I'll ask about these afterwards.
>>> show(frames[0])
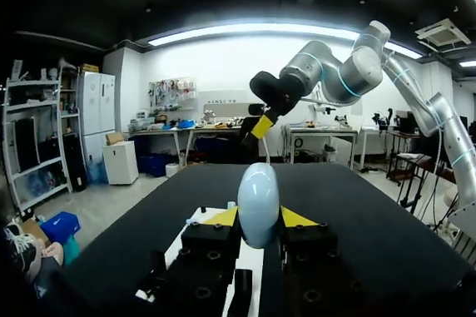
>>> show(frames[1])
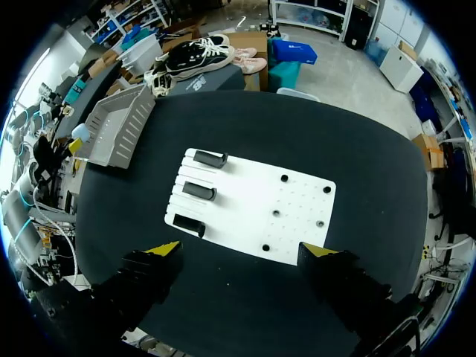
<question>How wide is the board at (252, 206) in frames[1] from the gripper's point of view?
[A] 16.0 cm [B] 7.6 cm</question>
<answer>[A]</answer>
